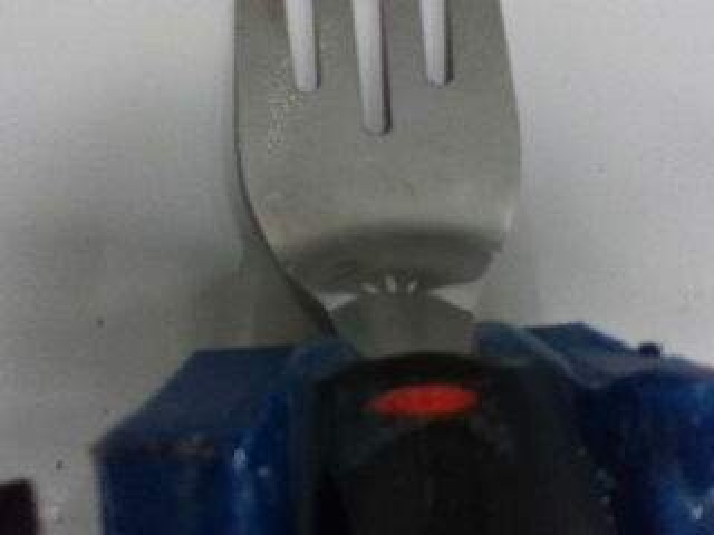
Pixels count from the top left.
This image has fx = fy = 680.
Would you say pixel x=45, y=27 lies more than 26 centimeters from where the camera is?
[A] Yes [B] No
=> [B] No
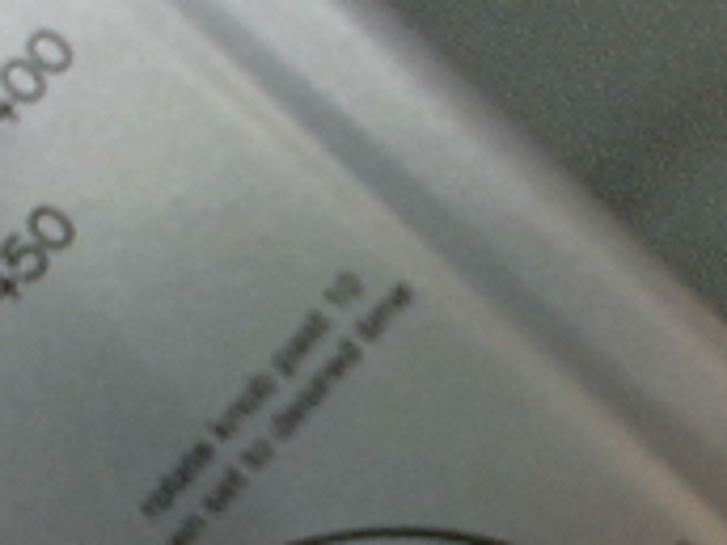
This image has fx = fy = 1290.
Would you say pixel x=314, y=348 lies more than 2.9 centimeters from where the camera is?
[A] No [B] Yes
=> [B] Yes
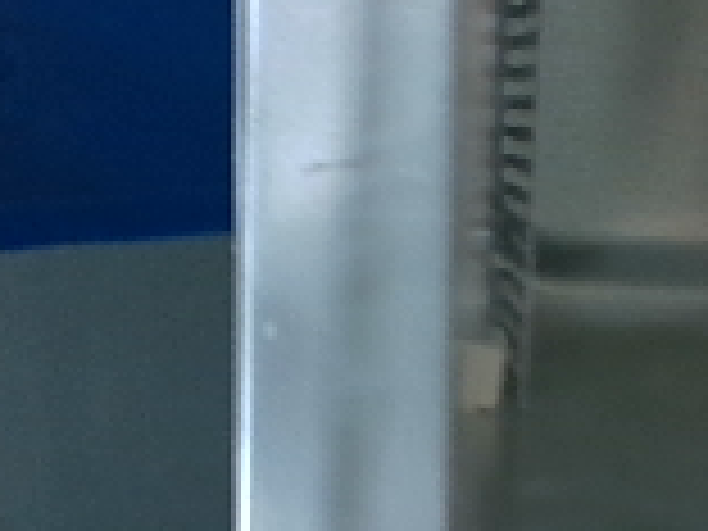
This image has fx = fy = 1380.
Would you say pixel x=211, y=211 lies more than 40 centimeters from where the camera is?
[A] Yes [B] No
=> [B] No
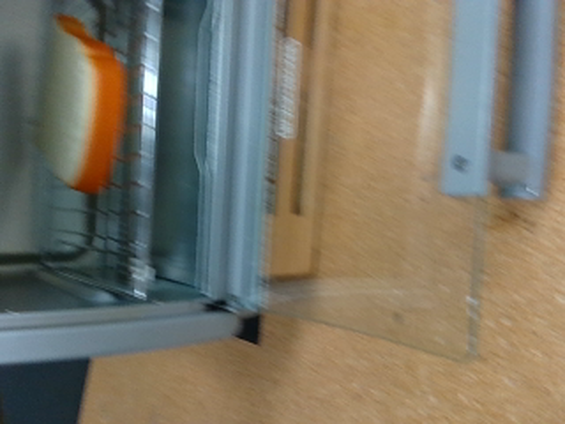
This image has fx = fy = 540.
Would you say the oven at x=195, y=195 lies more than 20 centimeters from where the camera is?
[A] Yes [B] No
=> [A] Yes
